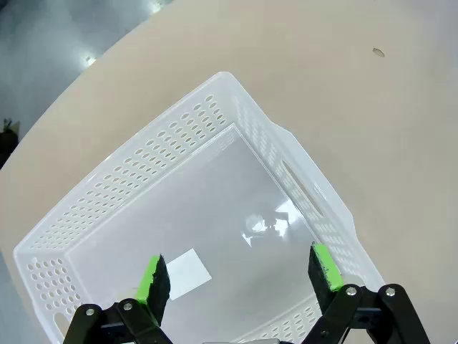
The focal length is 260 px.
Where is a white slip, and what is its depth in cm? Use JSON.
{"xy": [187, 272], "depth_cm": 24.4}
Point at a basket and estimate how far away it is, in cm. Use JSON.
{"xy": [142, 165], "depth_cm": 22.8}
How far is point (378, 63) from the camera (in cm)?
24.2
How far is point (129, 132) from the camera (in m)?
0.273
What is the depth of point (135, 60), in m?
0.288
